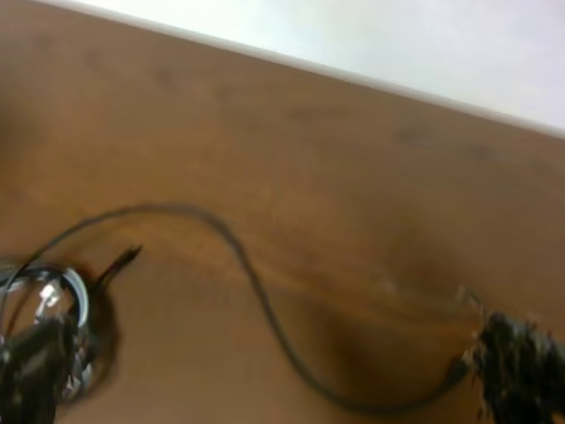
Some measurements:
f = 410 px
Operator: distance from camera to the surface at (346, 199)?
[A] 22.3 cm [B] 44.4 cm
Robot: B
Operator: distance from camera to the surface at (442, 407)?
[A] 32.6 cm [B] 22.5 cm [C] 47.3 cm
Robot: A
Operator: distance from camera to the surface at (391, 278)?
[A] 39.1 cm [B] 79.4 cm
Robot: A
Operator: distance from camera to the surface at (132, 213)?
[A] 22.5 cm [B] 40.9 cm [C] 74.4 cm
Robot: B
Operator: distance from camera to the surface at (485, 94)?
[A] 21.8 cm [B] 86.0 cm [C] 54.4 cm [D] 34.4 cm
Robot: C
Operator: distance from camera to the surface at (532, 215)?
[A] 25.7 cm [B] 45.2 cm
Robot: B
